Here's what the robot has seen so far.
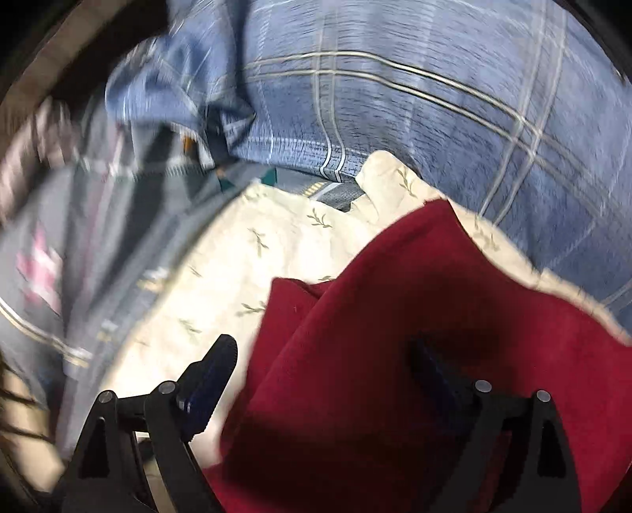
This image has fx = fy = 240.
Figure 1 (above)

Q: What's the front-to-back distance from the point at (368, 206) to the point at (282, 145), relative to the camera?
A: ~0.048 m
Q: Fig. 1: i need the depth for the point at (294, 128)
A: ~0.201 m
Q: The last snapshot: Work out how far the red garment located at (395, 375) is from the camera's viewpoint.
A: ~0.092 m
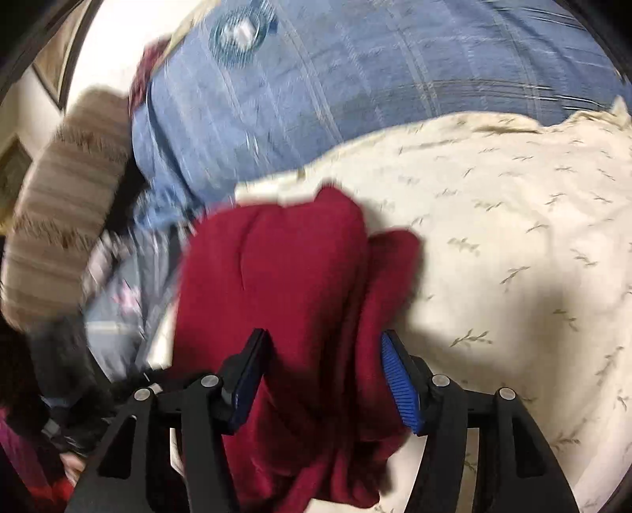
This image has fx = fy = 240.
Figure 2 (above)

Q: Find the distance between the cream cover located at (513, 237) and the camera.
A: ~0.129 m
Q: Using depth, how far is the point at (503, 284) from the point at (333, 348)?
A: ~0.110 m
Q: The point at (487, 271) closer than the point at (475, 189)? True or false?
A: True
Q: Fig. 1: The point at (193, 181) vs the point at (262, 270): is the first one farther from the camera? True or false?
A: True
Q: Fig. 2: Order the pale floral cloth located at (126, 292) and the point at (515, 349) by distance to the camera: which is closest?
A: The point at (515, 349)
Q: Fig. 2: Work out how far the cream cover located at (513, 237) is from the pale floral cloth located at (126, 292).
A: ~0.662 m
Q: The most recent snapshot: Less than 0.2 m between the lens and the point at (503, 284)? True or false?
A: True
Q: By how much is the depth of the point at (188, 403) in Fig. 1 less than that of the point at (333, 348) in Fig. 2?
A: 0.055 m
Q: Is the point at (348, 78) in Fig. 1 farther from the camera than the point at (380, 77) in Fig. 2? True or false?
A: False
